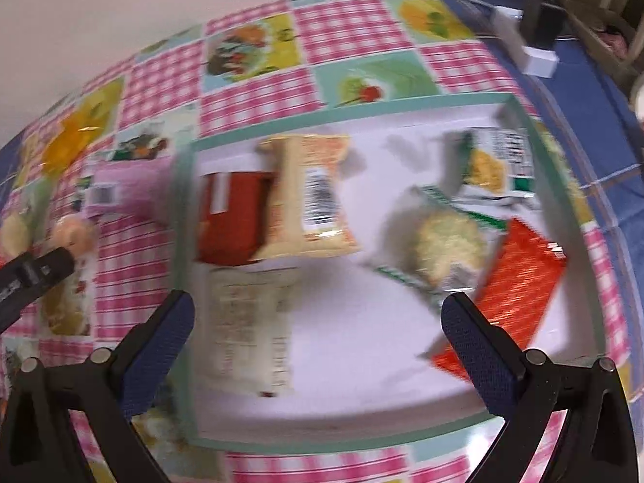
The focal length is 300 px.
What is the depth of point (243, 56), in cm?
31.7
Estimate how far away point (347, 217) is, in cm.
21.4
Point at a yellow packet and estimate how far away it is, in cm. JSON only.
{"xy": [306, 221], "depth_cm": 17.5}
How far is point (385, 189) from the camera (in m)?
0.219
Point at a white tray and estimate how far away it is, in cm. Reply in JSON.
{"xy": [368, 387], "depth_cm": 16.2}
